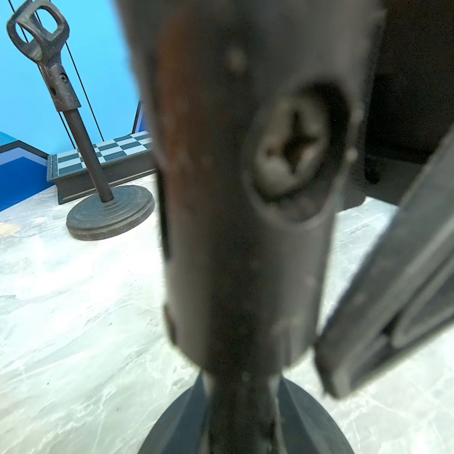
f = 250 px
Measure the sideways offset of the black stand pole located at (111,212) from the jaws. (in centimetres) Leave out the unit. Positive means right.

-16.6

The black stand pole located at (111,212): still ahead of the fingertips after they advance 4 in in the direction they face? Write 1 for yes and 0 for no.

1

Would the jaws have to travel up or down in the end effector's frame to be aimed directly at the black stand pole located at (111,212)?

down

